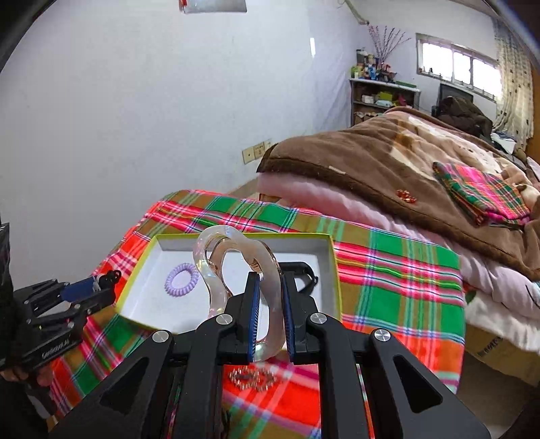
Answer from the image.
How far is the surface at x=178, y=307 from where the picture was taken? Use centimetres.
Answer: Around 24.2 centimetres
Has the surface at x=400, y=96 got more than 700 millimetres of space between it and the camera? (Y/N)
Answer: Y
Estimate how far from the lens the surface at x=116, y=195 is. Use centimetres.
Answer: Around 73.8 centimetres
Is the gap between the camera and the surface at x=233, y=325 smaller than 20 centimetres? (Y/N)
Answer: Y
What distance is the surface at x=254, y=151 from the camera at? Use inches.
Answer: Around 48.8 inches
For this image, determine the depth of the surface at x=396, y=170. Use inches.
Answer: Around 18.4 inches
